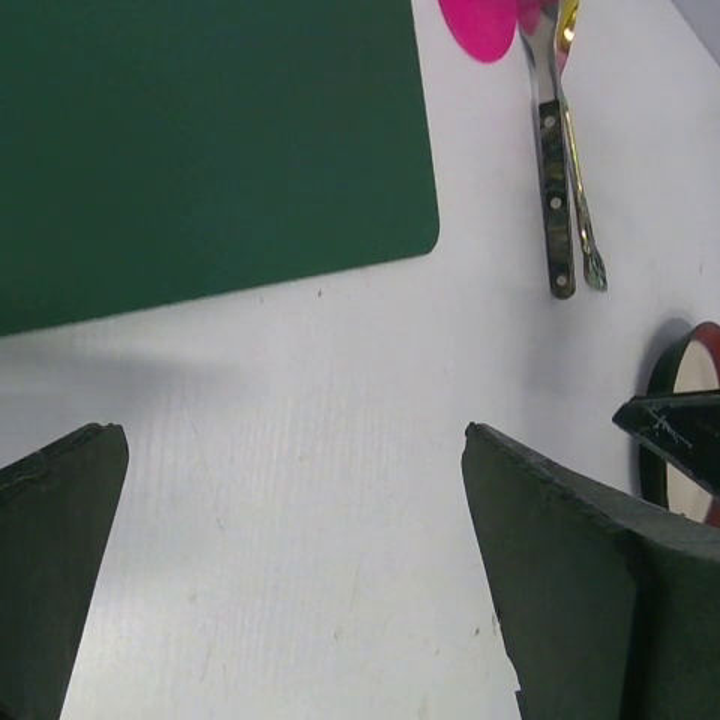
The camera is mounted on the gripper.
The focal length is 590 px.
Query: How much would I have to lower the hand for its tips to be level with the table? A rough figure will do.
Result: About 62 mm
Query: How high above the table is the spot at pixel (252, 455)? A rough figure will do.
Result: About 0 mm
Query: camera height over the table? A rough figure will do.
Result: About 178 mm
